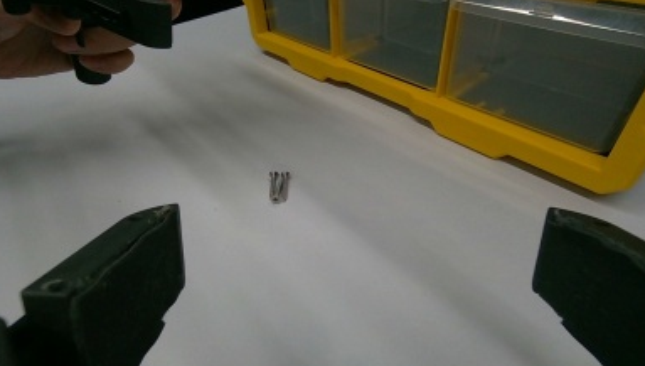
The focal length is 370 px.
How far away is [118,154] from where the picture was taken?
30.1 centimetres

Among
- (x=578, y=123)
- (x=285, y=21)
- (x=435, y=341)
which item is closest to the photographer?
(x=435, y=341)

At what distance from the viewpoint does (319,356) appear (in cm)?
16.2

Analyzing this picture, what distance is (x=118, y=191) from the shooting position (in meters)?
0.264

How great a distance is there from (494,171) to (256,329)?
7.22 inches

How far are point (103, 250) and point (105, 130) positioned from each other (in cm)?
31.7

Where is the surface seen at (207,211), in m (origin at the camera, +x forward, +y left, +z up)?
(0.241, 0.076, -0.019)

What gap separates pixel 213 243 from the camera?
21.9 cm

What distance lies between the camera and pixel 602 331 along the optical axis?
0.065m

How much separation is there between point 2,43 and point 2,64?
1.7cm

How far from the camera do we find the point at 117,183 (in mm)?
272

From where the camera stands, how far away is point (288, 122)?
319 millimetres

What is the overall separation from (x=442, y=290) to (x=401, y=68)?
194 millimetres

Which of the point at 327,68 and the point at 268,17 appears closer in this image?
the point at 327,68

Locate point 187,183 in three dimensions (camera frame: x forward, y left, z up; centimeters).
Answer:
(26.6, 9.8, 0.0)

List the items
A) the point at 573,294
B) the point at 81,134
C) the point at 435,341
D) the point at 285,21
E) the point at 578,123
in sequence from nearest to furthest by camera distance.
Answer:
the point at 573,294 → the point at 435,341 → the point at 578,123 → the point at 81,134 → the point at 285,21

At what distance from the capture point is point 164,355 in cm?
16.8

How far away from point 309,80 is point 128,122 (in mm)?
179

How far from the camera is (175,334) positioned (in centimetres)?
17.6

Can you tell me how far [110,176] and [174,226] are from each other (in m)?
0.236

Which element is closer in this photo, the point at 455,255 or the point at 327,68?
the point at 455,255

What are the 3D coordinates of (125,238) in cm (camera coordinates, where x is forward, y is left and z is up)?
(6.9, 3.7, -1.1)

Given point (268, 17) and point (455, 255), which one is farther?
point (268, 17)
